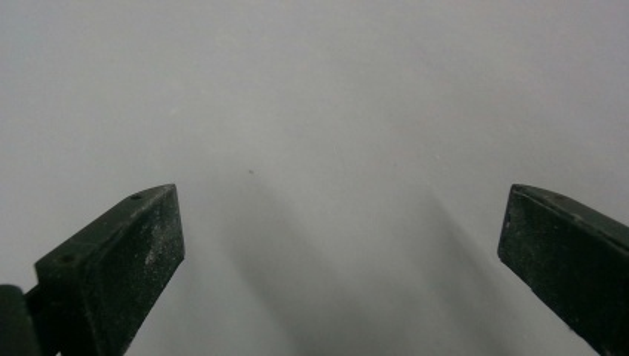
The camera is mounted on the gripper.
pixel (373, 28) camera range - 13.7cm
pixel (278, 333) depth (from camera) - 10.3cm
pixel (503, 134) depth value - 12.1cm
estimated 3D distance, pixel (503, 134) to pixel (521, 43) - 4.3cm
